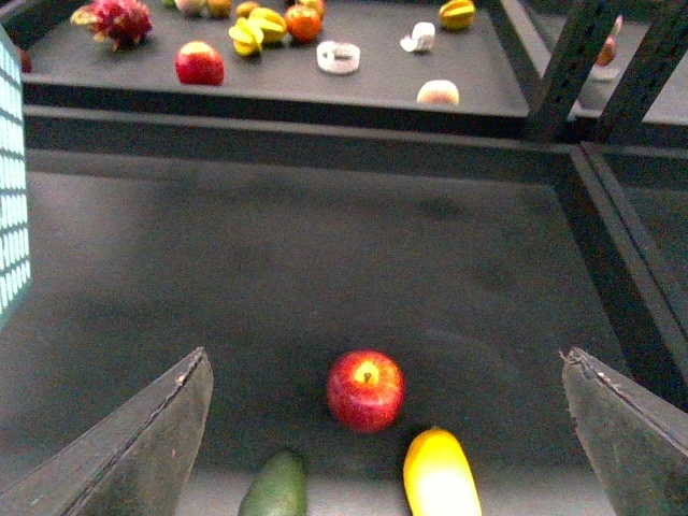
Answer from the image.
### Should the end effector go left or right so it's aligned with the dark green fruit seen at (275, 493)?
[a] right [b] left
b

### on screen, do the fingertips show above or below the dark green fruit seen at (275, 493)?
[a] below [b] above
b

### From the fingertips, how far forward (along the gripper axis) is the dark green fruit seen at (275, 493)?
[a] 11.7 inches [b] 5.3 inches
b

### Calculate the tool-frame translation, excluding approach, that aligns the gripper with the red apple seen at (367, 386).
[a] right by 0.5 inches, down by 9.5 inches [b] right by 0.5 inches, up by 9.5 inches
a

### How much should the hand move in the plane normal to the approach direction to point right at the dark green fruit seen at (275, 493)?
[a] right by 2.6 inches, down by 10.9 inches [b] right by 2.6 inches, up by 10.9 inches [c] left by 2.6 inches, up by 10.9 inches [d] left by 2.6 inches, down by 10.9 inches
d

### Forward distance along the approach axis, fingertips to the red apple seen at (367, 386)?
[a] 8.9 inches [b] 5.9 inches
a

